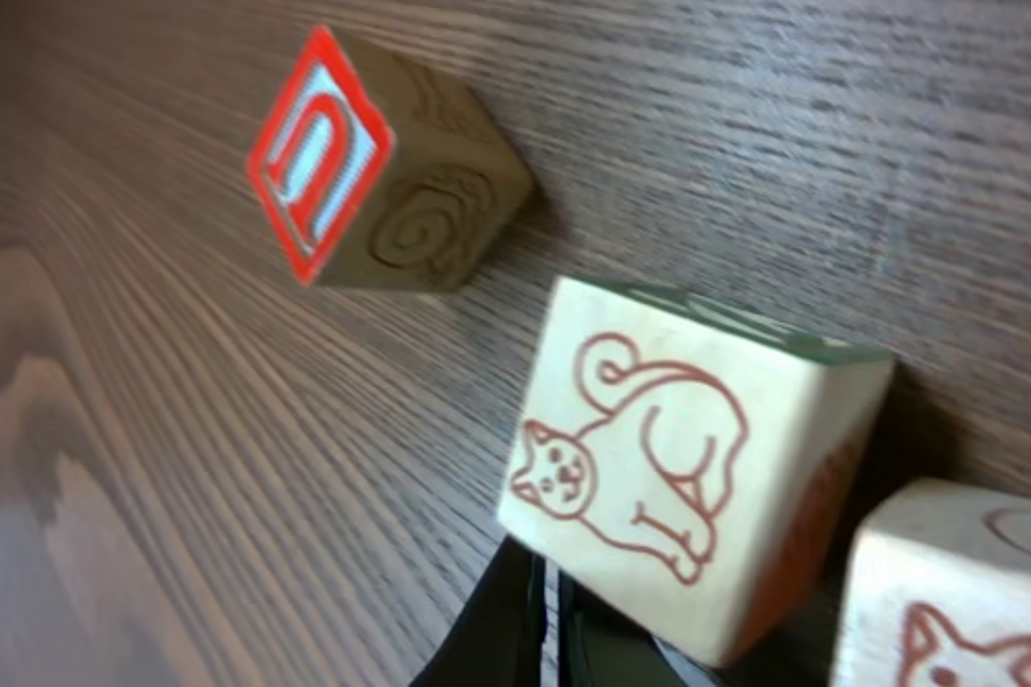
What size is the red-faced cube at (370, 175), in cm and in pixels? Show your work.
Actual span ≈ 4.2 cm
Endpoints: (265, 123), (493, 237)
Apparent span = sqrt((493 - 265)^2 + (237 - 123)^2) = 255 px
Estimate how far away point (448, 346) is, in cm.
12.6
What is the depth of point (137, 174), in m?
0.222
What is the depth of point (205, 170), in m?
0.191
